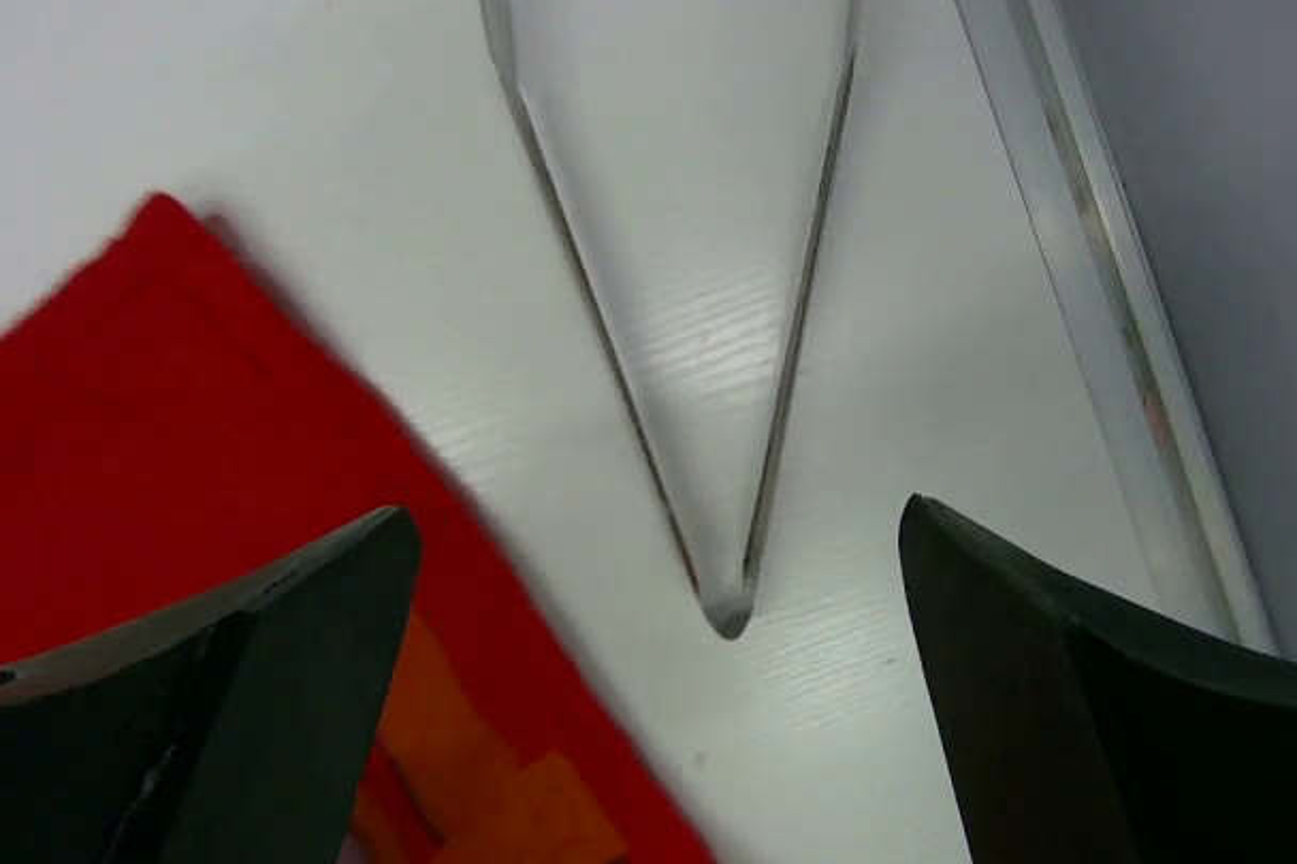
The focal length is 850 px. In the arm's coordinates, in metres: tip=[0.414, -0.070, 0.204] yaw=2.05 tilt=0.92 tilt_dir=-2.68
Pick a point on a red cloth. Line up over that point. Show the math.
Red cloth: pixel (182, 438)
Going straight down, the gripper lands at: (663, 480)
Gap right in the picture ≈ -0.181 m
Gap up in the picture ≈ 0.018 m
Picture right, in the arm's axes = (cos(yaw), sin(yaw)) = (cos(2.05), sin(2.05)) = (-0.461, 0.887)
Picture up, in the arm's axes = (-sin(yaw), cos(yaw)) = (-0.887, -0.461)
Move = gap right × picture right + gap up × picture up = -0.181 × (-0.461, 0.887) + 0.018 × (-0.887, -0.461) = (0.067, -0.169) m
Target = tip + move = (0.414, -0.070) + (0.067, -0.169) = (0.481, -0.239) m
Distance to move = √(0.067² + (-0.169)²) = 0.182 m
Lined up to begin with (within 0.02 m)? 0.182 ≥ 0.02, so no
